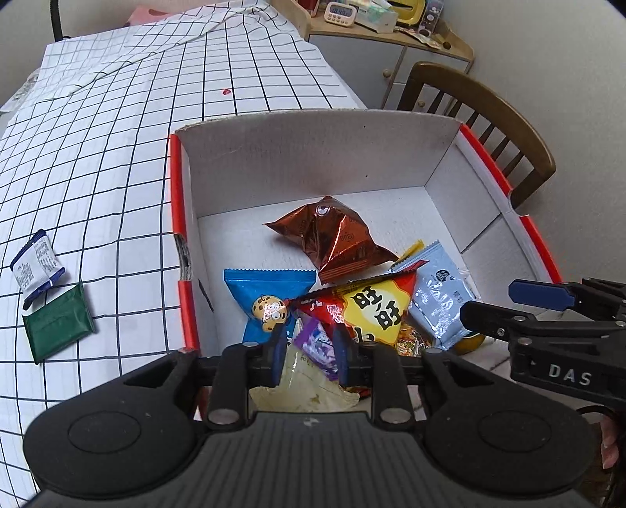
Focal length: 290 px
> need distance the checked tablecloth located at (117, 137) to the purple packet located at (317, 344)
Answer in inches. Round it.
Approx. 15 inches.
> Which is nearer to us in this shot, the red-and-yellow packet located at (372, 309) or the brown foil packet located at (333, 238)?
The red-and-yellow packet.
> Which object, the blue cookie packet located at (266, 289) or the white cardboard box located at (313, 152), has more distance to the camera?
The white cardboard box.
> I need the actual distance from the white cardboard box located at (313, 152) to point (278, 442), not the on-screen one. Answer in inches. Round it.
Approx. 10 inches.
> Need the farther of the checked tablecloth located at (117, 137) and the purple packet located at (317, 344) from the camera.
The checked tablecloth.
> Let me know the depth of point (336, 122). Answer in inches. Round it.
Approx. 9 inches.
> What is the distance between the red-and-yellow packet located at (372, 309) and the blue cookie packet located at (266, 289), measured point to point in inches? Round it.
Approx. 3 inches.
